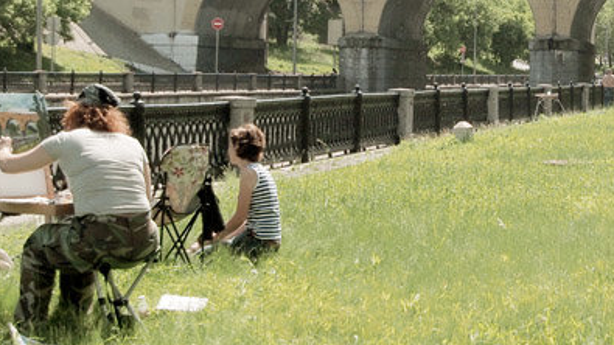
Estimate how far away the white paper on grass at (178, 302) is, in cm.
617.6
